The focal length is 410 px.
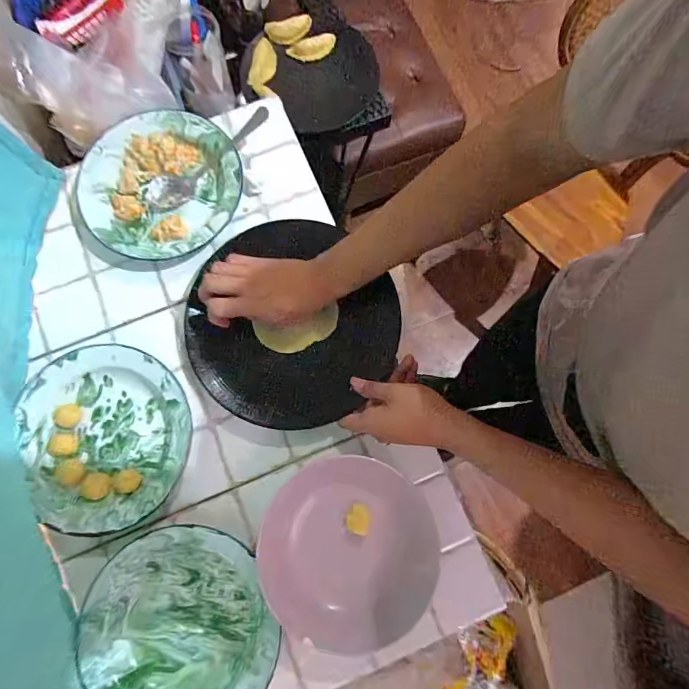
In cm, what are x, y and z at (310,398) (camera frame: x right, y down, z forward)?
(-4.2, 6.7, 50.4)

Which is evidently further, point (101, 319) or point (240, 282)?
point (101, 319)

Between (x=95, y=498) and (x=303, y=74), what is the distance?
0.822m

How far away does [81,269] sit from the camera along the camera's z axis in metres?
0.547

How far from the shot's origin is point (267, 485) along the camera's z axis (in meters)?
0.494

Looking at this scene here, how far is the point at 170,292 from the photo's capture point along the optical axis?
0.545m

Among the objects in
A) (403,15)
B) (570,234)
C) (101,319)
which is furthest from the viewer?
(403,15)

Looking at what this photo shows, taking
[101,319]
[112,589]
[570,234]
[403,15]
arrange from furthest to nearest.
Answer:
[403,15]
[570,234]
[101,319]
[112,589]

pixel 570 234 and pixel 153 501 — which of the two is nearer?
pixel 153 501

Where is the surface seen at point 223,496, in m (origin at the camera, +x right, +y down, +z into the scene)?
(-0.147, 0.185, 0.493)

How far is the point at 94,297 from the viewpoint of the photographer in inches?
21.37

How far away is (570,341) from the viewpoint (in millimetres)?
457

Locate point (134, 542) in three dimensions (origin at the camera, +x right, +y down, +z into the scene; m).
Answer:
(-0.236, 0.223, 0.456)

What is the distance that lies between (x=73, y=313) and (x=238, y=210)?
0.850ft

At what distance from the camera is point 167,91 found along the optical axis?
0.623 metres

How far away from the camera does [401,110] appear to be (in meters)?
1.213

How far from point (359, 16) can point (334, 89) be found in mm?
564

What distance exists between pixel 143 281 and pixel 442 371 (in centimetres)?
111.0

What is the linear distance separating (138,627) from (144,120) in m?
0.640

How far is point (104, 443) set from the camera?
0.501 m

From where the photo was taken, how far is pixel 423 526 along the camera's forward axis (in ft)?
1.582

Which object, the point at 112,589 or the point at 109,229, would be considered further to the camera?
the point at 109,229

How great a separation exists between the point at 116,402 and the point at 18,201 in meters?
0.294
